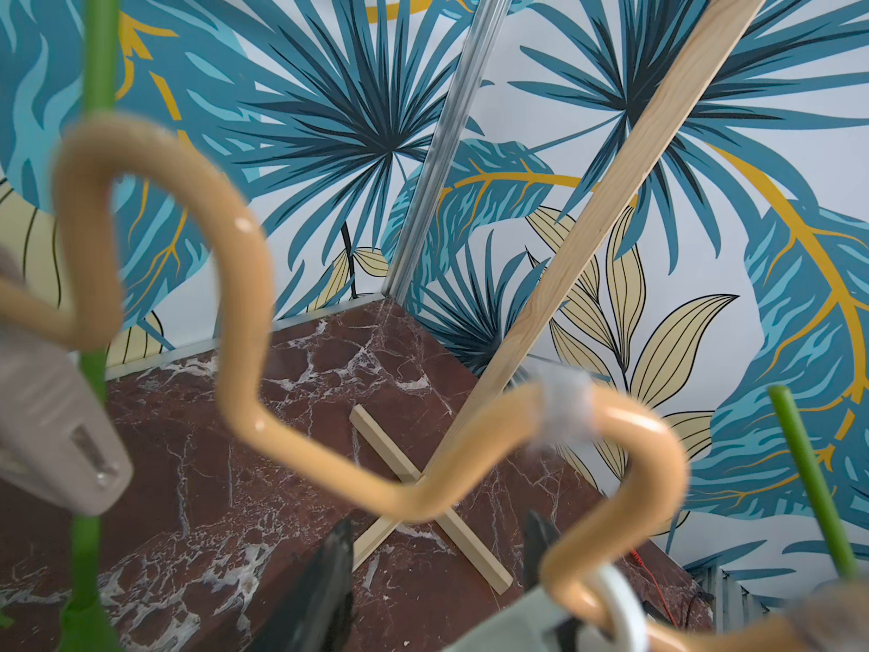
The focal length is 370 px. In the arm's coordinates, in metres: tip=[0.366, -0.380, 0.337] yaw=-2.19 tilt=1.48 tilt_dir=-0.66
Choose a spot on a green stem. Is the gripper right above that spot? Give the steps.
Green stem: at (833, 533)
Spot straight below the gripper: below the image
Gap right in the image ~ 0.095 m
Gap up in the image ~ 0.000 m
Image right, in the arm's axes = (cos(yaw), sin(yaw)) = (cos(-2.19), sin(-2.19)) = (-0.580, -0.814)
Image up, in the arm's axes = (-sin(yaw), cos(yaw)) = (0.814, -0.580)
Move = gap right * image right + gap up * image up = 0.095 * (-0.580, -0.814) + 0.000 * (0.814, -0.580) = (-0.055, -0.077) m
New position = tip + move = (0.366, -0.380) + (-0.055, -0.077) = (0.311, -0.457) m
Length of the move = sqrt((-0.055)**2 + (-0.077)**2) = 0.095 m
Lined up (within 0.02 m)? 0.095 >= 0.02, so no
